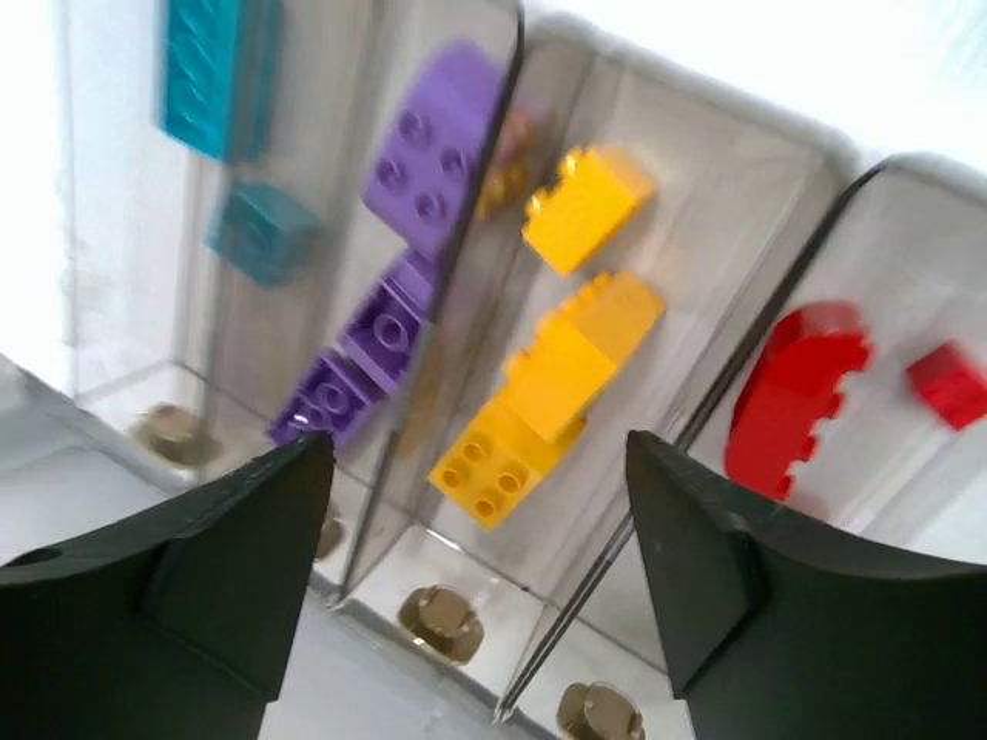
The approach-axis offset between the TCP and the yellow brick at (x=602, y=191) is 0.065 m.
